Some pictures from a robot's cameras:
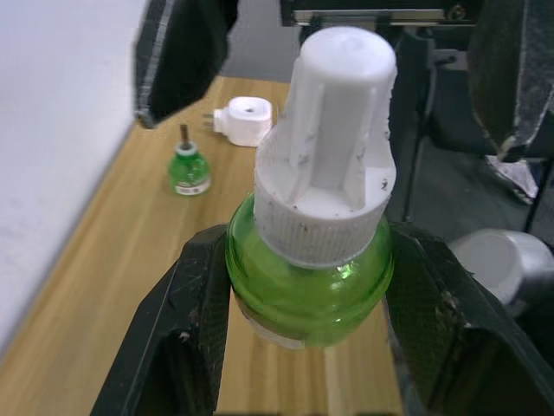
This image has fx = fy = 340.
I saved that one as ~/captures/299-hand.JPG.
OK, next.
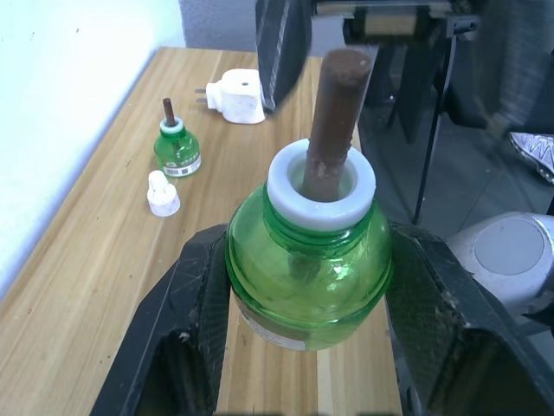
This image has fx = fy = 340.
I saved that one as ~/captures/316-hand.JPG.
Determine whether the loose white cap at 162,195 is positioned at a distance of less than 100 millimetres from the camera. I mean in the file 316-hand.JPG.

Nope.

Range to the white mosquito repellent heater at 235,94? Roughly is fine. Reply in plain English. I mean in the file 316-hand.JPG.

The white mosquito repellent heater at 235,94 is at a depth of 386 millimetres.

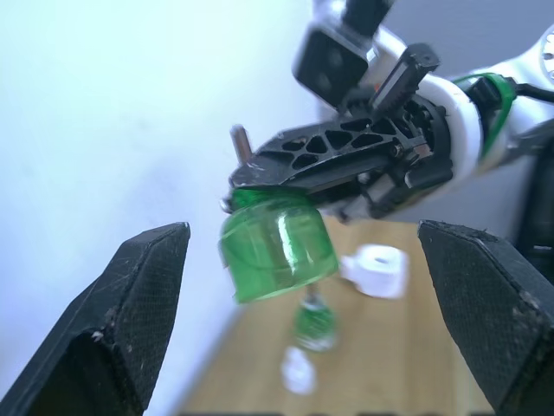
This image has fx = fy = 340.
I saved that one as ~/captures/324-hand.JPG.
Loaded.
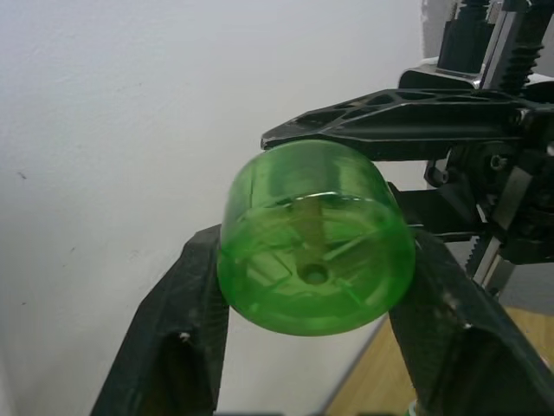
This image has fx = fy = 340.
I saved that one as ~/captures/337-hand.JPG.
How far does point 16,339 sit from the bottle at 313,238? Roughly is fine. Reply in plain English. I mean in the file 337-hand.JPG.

A string stretched from the bottle at 313,238 to point 16,339 would measure 152 millimetres.

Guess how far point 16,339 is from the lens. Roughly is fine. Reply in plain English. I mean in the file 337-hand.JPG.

The depth of point 16,339 is 146 millimetres.

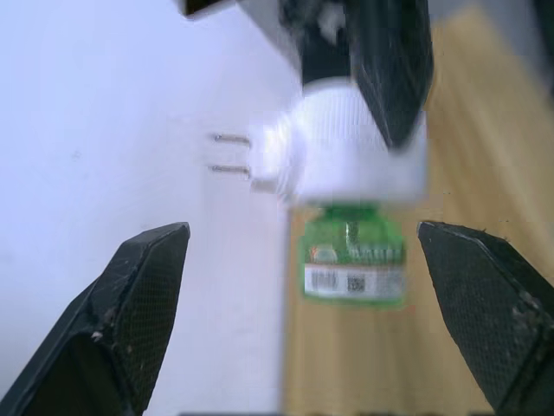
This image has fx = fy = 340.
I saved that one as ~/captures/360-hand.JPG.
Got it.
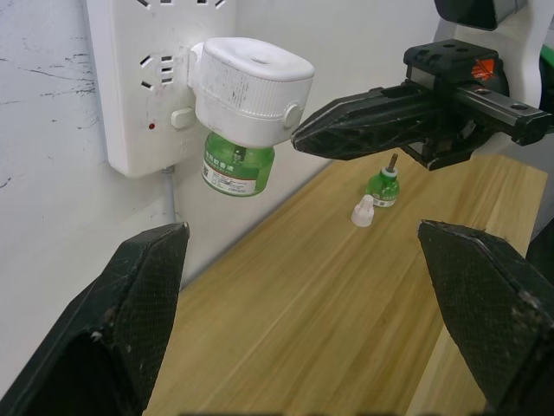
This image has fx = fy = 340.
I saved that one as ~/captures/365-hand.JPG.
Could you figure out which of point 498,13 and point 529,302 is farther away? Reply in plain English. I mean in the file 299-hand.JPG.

Of point 498,13 and point 529,302, the one with the larger depth is point 529,302.

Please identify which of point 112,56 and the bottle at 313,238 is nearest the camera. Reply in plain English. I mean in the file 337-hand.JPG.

Between point 112,56 and the bottle at 313,238, the one that comes first in depth is the bottle at 313,238.

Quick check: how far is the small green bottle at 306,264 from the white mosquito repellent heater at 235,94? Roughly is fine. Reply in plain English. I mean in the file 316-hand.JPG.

The distance from the small green bottle at 306,264 to the white mosquito repellent heater at 235,94 is 344 millimetres.

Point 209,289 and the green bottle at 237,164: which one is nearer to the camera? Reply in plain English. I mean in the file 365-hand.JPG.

When point 209,289 and the green bottle at 237,164 are compared by distance to the camera, the closer is the green bottle at 237,164.

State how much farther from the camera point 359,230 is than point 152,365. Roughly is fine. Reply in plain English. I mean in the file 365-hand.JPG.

The offset in depth of point 359,230 relative to point 152,365 is 380 millimetres.

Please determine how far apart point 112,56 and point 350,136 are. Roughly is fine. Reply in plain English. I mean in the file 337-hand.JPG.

The actual distance between point 112,56 and point 350,136 is close to 145 millimetres.

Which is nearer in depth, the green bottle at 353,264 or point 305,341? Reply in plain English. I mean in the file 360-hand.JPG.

Out of the green bottle at 353,264 and point 305,341, closest to the camera is the green bottle at 353,264.

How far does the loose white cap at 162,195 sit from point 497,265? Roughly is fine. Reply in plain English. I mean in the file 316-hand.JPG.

Going straight from point 497,265 to the loose white cap at 162,195 covers 302 millimetres.

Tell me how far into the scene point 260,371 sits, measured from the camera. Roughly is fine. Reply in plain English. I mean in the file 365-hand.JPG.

The range from the camera to point 260,371 is 306 millimetres.

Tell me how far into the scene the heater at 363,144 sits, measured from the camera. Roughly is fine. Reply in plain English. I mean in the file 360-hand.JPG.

From the look of it, the heater at 363,144 is 105 millimetres from the camera.

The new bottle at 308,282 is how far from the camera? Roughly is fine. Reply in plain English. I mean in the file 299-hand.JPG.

The new bottle at 308,282 sits 69 millimetres from the camera.

